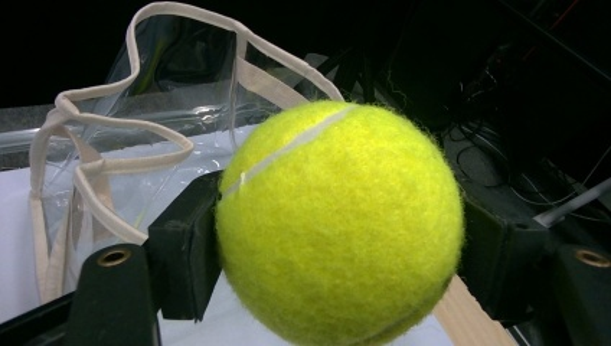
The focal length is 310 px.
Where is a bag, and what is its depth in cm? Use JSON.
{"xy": [136, 146], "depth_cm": 42.3}
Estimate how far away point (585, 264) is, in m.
0.061
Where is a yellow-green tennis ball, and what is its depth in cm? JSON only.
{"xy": [340, 205], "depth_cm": 6.6}
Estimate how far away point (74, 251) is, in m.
0.202
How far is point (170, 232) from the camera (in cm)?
6.7
